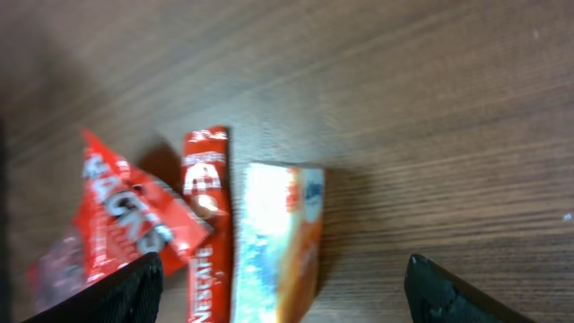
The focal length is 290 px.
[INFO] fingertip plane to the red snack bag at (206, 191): 4 in
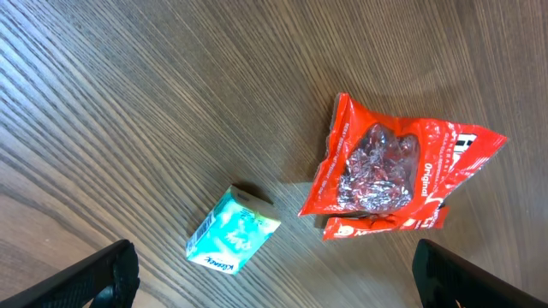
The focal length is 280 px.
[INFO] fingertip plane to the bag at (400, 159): 5 in
